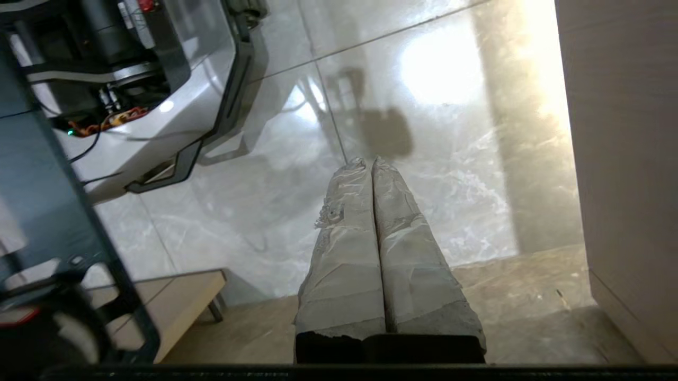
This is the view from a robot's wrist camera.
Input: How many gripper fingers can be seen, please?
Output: There are two gripper fingers in view.
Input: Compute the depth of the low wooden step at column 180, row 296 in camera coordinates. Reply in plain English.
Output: In camera coordinates, the low wooden step at column 180, row 296 has a depth of 86.8 centimeters.
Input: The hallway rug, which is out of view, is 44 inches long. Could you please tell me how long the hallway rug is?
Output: The hallway rug is 44 inches long.
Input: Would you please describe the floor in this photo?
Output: It is a shiny, marble-look tiled floor in pale grey, with brownish areas.
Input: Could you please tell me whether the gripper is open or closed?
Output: It is closed.
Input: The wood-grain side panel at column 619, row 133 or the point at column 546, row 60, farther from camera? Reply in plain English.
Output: In this photo, of the wood-grain side panel at column 619, row 133 and the point at column 546, row 60, the more distant one is the point at column 546, row 60.
